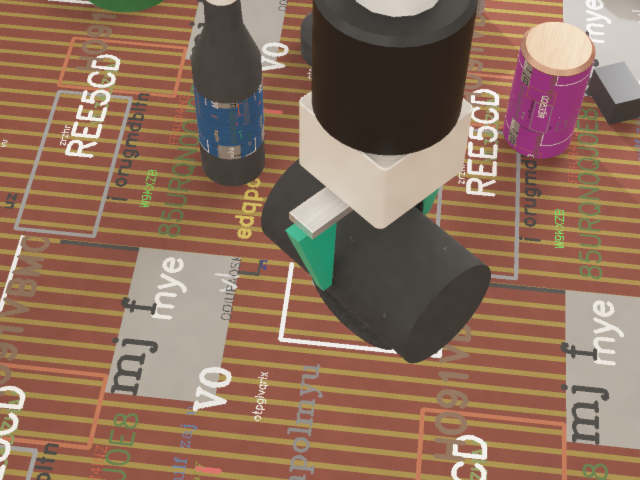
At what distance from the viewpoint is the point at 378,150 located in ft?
1.753

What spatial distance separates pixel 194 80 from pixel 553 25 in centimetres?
32.4

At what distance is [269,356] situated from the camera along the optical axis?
1017 millimetres

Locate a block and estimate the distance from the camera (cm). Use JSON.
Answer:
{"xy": [615, 92], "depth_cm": 115.4}

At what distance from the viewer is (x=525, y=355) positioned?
102.1 cm

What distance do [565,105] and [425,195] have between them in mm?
537

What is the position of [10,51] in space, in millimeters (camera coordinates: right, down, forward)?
(-312, -190, 1215)

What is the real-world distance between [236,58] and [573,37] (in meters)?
0.304

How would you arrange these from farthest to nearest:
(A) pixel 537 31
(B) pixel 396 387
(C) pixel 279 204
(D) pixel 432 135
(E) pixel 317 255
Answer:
(A) pixel 537 31 > (B) pixel 396 387 > (C) pixel 279 204 > (E) pixel 317 255 > (D) pixel 432 135

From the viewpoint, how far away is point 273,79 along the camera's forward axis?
1.199 metres

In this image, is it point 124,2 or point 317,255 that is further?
point 124,2

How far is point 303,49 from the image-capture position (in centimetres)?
120.0

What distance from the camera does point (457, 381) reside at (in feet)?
3.298

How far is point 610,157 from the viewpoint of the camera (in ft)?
3.763

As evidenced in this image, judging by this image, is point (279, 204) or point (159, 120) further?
point (159, 120)

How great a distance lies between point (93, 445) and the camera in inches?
38.07

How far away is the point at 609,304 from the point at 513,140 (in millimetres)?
187

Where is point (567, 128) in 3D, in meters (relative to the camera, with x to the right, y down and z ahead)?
(0.228, -0.103, 1.112)
